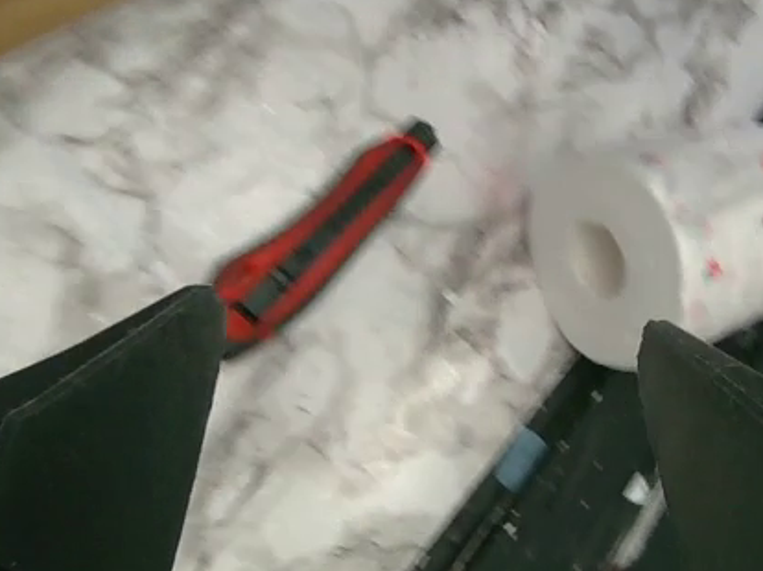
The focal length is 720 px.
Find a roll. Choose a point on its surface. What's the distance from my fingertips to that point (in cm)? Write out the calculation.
Where the fingertips would meet: pixel (421, 339), depth ≈ 14.9 cm
Roll: pixel (695, 231), depth ≈ 31.9 cm
Ahead = object depth − fingertip depth = 31.9 − 14.9 = 17.0 cm
Right of the fingertips ≈ 11.4 cm
Down from the fingertips ≈ -2.6 cm
Distance = √(ahead² + right² + down²) = √(17.0² + 11.4² + (-2.6)²) = 20.6 cm
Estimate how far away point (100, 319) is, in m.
0.30
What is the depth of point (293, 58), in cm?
37.8
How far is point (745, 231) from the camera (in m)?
0.34
